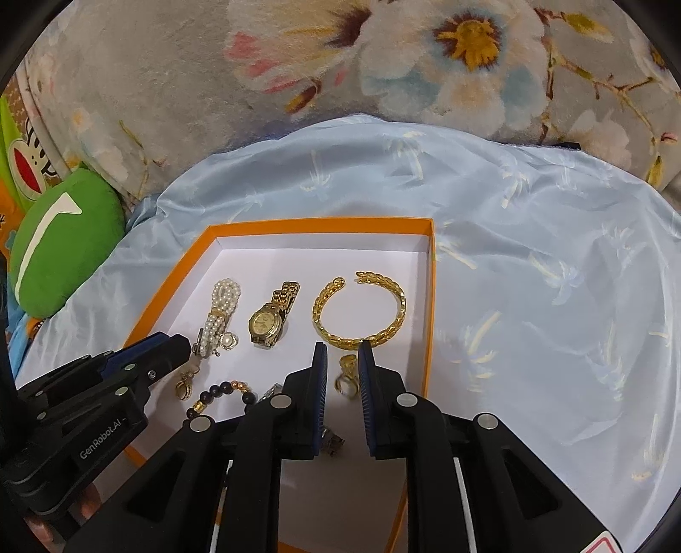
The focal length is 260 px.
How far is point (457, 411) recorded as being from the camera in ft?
0.378

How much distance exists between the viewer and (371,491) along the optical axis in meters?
0.097

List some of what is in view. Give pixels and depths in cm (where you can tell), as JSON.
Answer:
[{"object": "white floor", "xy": [324, 255], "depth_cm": 20.9}, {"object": "dark bead bracelet", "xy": [221, 390]}, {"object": "green plush cushion", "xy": [64, 238]}, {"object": "pearl bracelet", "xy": [219, 311]}, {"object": "gold chain bangle", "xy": [362, 311]}, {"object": "gold watch", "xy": [270, 317], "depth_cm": 16.7}]

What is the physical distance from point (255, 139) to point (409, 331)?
309 mm

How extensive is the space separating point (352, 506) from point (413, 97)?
0.346 meters

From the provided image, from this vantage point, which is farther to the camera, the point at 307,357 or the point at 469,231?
the point at 469,231

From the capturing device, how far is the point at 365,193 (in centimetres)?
21.4

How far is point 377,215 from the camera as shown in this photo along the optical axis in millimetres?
204

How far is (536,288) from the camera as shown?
0.148m

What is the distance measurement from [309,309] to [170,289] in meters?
0.127

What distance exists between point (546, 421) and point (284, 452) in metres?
0.132

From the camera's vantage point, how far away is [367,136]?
206 millimetres

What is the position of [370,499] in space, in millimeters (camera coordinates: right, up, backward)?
(13, -101, -94)

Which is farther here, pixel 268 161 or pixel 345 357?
pixel 268 161

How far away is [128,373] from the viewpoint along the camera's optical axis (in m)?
0.087

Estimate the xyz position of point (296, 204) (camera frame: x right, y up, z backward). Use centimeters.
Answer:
(-4.3, 7.7, -23.8)

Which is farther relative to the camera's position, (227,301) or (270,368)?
(227,301)

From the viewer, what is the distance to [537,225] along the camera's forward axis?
0.540 ft
